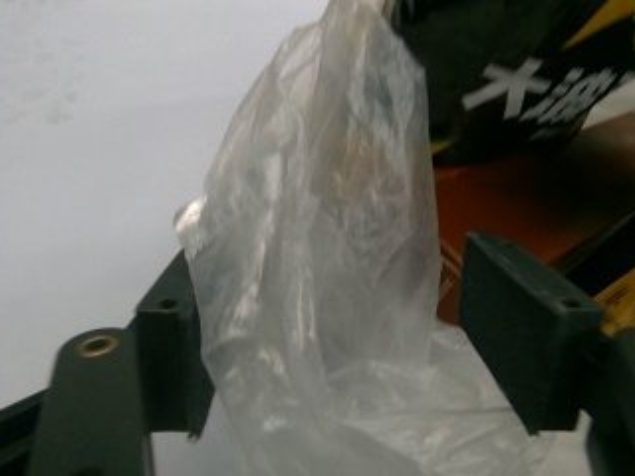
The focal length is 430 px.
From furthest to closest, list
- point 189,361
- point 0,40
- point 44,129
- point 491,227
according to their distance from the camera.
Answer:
point 0,40, point 44,129, point 491,227, point 189,361

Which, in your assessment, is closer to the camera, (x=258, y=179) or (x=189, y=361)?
(x=189, y=361)

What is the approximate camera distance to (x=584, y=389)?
72 millimetres

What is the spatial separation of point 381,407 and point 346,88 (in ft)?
0.310

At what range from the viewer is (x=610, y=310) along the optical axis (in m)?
0.145

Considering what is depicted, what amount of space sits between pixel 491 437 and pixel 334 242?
3.47 inches

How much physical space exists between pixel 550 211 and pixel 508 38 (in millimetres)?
70

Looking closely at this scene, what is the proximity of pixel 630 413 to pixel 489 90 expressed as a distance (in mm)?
122

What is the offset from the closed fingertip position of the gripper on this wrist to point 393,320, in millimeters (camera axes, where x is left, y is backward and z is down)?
(-16, -13, 17)

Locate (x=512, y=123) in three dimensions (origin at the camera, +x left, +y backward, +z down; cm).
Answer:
(-7.5, -16.7, -4.4)

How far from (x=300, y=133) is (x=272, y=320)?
48mm

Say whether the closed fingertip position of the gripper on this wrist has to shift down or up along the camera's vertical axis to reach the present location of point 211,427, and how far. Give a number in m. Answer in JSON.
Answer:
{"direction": "down", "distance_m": 0.054}

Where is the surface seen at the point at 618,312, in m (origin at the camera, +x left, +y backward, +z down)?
(-0.098, -0.143, 0.024)

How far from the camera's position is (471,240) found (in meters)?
0.102

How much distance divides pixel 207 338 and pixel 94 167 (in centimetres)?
17.2

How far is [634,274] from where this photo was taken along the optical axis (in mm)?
137

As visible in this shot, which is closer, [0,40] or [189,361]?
[189,361]

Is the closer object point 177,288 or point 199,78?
point 177,288

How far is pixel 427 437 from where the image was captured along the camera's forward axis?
0.133 metres

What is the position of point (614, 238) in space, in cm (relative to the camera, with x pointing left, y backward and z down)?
(-10.7, -15.8, 0.0)

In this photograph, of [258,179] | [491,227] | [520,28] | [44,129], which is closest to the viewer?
[258,179]

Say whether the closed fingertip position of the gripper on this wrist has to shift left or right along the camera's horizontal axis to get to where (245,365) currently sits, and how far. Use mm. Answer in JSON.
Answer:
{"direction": "left", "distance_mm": 21}

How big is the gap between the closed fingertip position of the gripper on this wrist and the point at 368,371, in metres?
0.037

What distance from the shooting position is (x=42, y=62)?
27.0 centimetres

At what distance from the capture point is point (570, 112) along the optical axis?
0.558 ft

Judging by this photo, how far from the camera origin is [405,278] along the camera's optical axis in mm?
124

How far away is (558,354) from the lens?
0.072 meters
